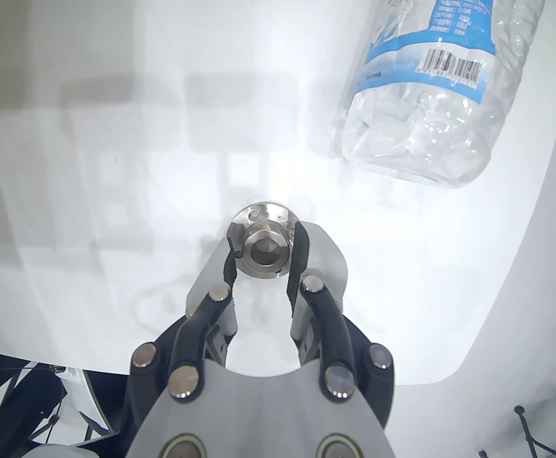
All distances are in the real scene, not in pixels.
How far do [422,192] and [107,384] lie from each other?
0.851 metres

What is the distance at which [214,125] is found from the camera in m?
0.135

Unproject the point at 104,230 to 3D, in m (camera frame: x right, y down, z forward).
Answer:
(-0.129, -0.003, 0.158)

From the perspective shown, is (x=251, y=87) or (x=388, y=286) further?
(x=388, y=286)

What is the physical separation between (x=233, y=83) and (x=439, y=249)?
19.3cm

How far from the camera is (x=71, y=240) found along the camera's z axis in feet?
0.525

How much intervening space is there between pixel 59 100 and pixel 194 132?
0.093m

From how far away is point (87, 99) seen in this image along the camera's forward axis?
126 mm

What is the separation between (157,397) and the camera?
0.064 m

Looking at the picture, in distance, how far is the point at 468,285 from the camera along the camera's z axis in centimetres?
17.2

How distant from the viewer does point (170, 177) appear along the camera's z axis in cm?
14.5

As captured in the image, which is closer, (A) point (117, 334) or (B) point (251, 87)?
(B) point (251, 87)

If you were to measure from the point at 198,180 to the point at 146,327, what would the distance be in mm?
139

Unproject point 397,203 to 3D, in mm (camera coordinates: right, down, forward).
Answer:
(91, -22, 151)

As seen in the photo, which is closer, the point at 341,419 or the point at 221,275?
the point at 341,419

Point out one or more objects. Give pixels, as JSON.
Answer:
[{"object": "clear water bottle", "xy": [425, 95]}]

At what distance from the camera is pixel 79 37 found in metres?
0.113

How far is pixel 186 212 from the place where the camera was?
0.505 feet
